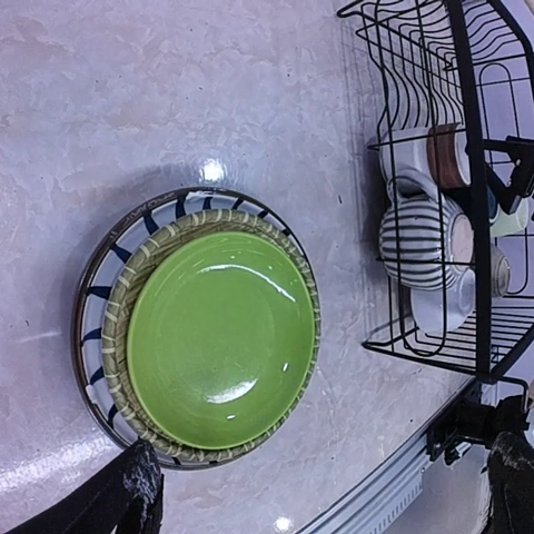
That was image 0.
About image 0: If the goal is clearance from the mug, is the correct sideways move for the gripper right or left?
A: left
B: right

A: left

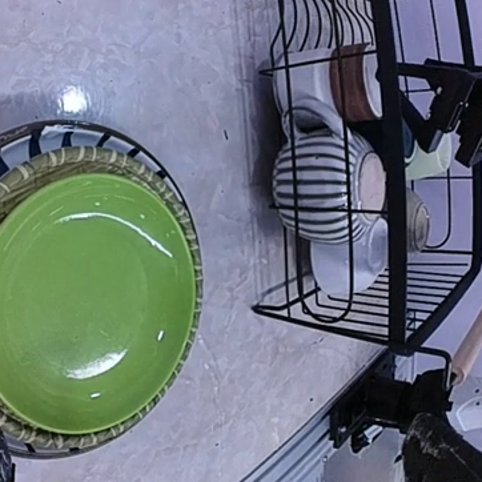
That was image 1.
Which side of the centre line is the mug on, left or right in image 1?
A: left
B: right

B: right

